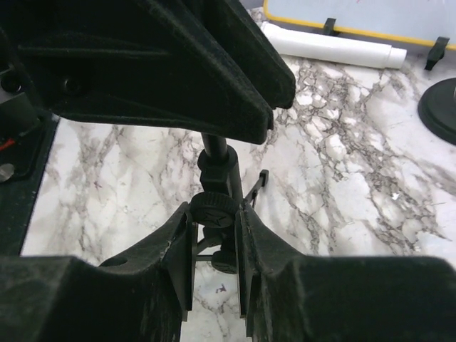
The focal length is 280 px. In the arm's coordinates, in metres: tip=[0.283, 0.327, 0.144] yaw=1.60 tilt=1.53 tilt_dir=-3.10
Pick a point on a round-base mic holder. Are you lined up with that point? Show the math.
Round-base mic holder: pixel (437, 101)
Where the gripper would land, going straight down: (219, 209)
Gap right in the picture ≈ 0.244 m
Gap up in the picture ≈ 0.193 m
Picture right, in the arm's axes = (cos(yaw), sin(yaw)) = (cos(1.60), sin(1.60)) = (-0.029, 1.000)
Picture up, in the arm's axes = (-sin(yaw), cos(yaw)) = (-1.000, -0.029)
Move = gap right × picture right + gap up × picture up = 0.244 × (-0.029, 1.000) + 0.193 × (-1.000, -0.029) = (-0.200, 0.238) m
Target = tip + move = (0.283, 0.327) + (-0.200, 0.238) = (0.083, 0.565) m
Distance to move = √((-0.200)² + 0.238²) = 0.311 m
Lined up (within 0.02 m)? 0.311 ≥ 0.02, so no
